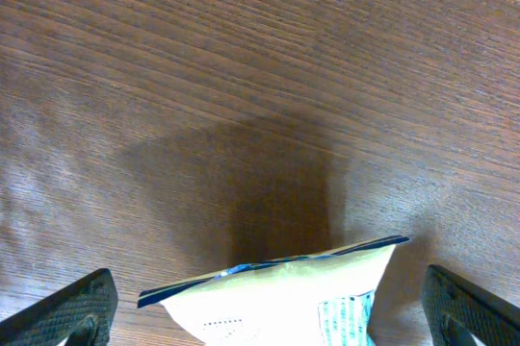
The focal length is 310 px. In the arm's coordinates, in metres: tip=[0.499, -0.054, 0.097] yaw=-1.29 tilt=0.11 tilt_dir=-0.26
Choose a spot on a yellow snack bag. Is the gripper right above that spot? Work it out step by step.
Yellow snack bag: at (280, 298)
Spot straight below the gripper: (260, 167)
Offset right in the picture: about 0.009 m
Offset up in the picture: about -0.052 m
Picture right, in the arm's axes = (cos(yaw), sin(yaw)) = (cos(-1.29), sin(-1.29)) = (0.277, -0.961)
Picture up, in the arm's axes = (-sin(yaw), cos(yaw)) = (0.961, 0.277)
Move = offset right * picture right + offset up * picture up = 0.009 * (0.277, -0.961) + (-0.052) * (0.961, 0.277) = (-0.047, -0.023) m
Target = tip + move = (0.499, -0.054) + (-0.047, -0.023) = (0.452, -0.077) m
Length of the move = sqrt((-0.047)^2 + (-0.023)^2) = 0.052 m
Lined up (within 0.02 m)? 0.052 >= 0.02, so no
